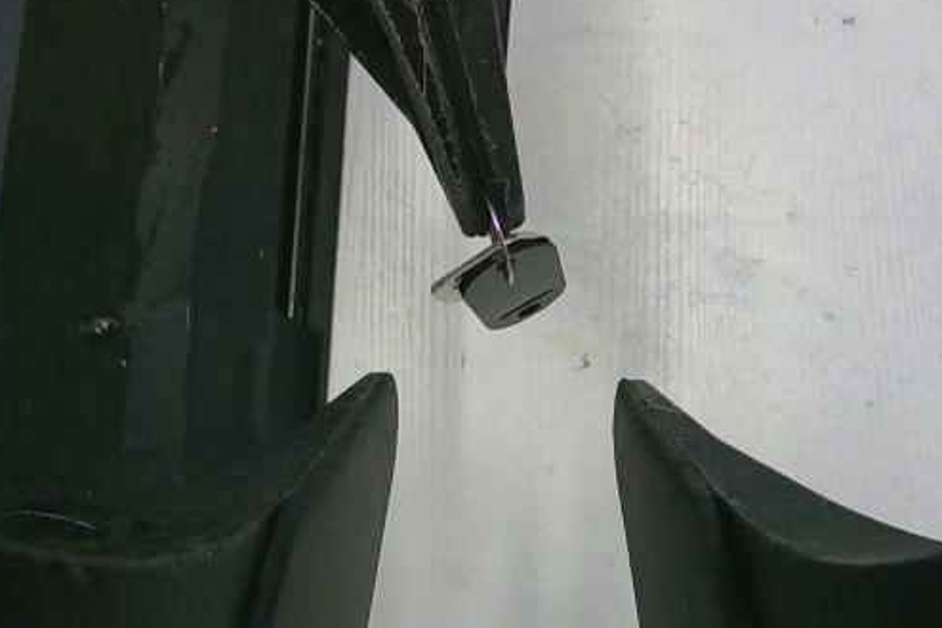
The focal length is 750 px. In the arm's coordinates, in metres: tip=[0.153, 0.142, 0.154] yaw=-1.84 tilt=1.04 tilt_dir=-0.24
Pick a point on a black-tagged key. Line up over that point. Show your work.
Black-tagged key: at (498, 298)
Where the gripper would land: (534, 418)
Error right in the picture ≈ -0.002 m
Error up in the picture ≈ 0.021 m
Picture right, in the arm's axes = (cos(yaw), sin(yaw)) = (cos(-1.84), sin(-1.84)) = (-0.266, -0.964)
Picture up, in the arm's axes = (-sin(yaw), cos(yaw)) = (0.964, -0.266)
Move = error right × picture right + error up × picture up = -0.002 × (-0.266, -0.964) + 0.021 × (0.964, -0.266) = (0.021, -0.004) m
Goal = tip + move = (0.153, 0.142) + (0.021, -0.004) = (0.174, 0.138) m
Distance to move = √(0.021² + (-0.004)²) = 0.021 m
Lined up before the move (within 0.02 m)? 0.021 ≥ 0.02, so no
